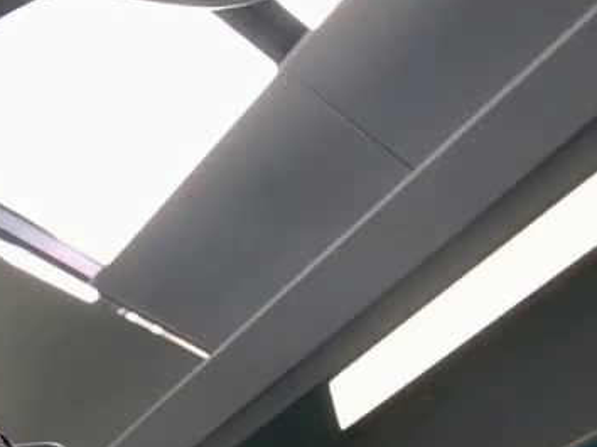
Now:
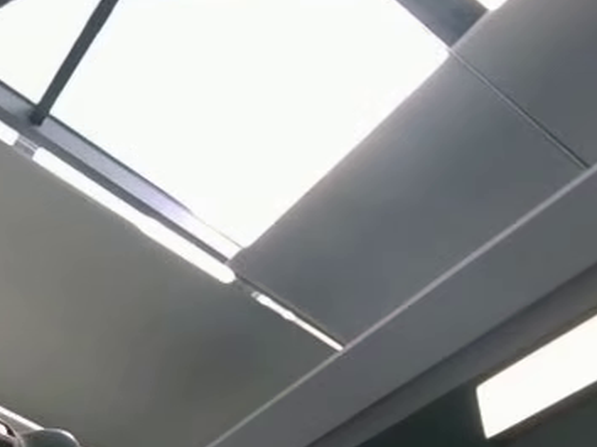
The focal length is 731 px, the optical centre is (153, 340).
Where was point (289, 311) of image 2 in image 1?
[156, 325]
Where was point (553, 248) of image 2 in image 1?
[389, 247]
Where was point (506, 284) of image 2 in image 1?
[351, 282]
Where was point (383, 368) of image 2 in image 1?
[249, 372]
